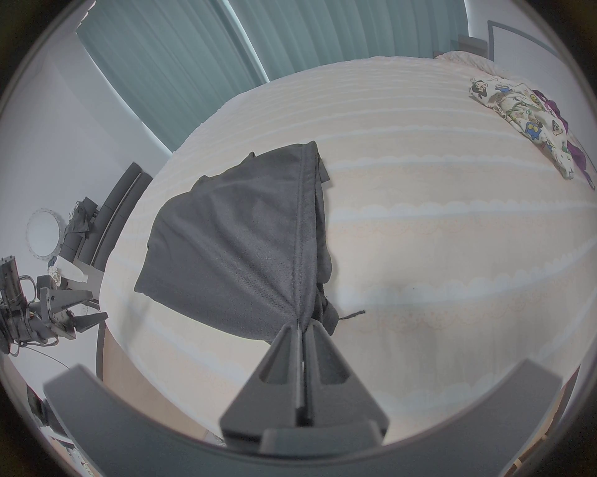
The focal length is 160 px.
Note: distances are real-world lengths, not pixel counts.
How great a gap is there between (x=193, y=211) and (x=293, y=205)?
0.138 metres

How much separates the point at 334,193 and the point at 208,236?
0.140 m

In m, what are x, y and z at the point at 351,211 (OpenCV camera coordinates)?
(0.051, -0.026, 0.149)

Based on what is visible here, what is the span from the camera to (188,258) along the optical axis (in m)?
0.161

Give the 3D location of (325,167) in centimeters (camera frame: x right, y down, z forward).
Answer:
(3.4, -8.8, 19.0)

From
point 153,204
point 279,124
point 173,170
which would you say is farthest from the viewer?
point 173,170

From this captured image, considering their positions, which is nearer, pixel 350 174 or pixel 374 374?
pixel 374 374

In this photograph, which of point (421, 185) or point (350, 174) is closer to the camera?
point (421, 185)

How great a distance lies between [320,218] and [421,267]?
93mm

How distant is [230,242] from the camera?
14.6 cm

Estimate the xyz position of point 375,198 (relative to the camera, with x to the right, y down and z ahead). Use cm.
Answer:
(7.6, -4.0, 14.8)

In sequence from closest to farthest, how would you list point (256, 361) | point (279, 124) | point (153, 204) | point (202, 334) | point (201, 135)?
point (256, 361) → point (202, 334) → point (279, 124) → point (153, 204) → point (201, 135)

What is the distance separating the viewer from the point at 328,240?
0.464ft

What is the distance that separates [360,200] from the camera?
0.497 feet

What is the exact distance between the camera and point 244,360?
0.366ft

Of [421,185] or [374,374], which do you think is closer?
[374,374]

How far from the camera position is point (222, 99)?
3.819ft

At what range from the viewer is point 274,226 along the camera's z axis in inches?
5.53

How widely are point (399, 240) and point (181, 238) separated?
239 mm

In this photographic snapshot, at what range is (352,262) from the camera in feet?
0.411

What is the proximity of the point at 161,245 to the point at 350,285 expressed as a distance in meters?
0.255

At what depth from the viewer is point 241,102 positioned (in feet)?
2.172

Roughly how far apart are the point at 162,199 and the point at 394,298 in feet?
1.744
